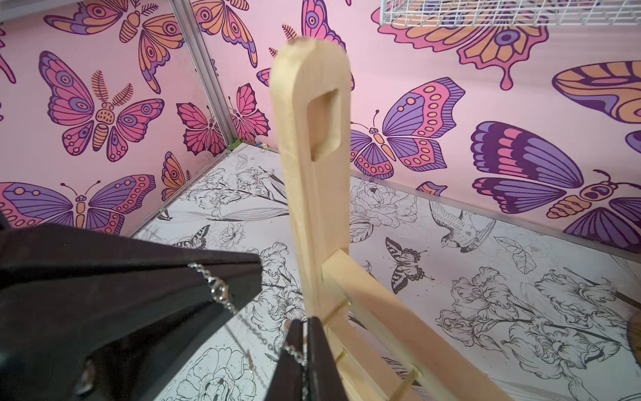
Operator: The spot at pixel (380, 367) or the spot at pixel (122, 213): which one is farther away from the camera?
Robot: the spot at pixel (122, 213)
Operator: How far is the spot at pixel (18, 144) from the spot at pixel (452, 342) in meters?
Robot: 0.740 m
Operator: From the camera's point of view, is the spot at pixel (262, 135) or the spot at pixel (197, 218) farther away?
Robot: the spot at pixel (262, 135)
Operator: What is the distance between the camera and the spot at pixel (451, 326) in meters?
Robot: 0.358 m
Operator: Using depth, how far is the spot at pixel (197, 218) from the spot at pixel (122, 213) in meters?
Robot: 0.202 m
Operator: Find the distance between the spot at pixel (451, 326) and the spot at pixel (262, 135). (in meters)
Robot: 0.597 m
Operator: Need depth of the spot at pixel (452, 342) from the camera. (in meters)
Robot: 0.347 m
